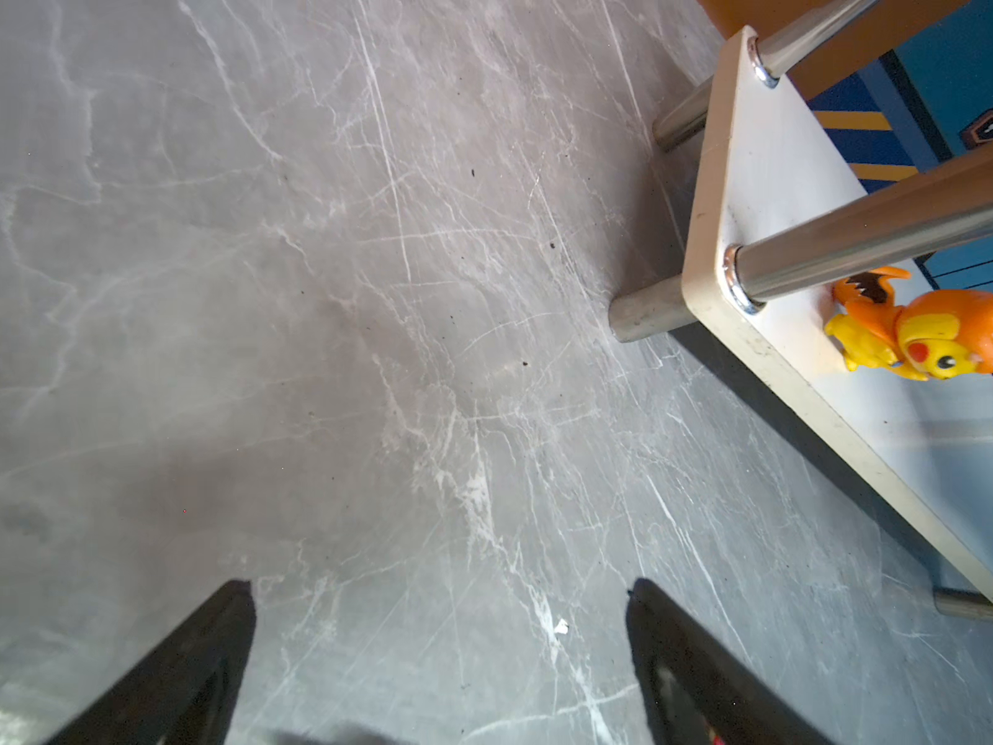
Operator: For a straight-on approach to the orange figurine, what lateral and vertical repositioning does the gripper need first? Roughly is fine. Answer in a sentence.
Robot: To point right at the orange figurine, I need to shift 8 inches right and 1 inch up.
Operator: How far does the hand have to reach forward to get level with the orange figurine? Roughly is fine. Answer in a sentence.
Robot: Counting only the direction the gripper points, the orange figurine is ahead of the jaw tips by 4 inches.
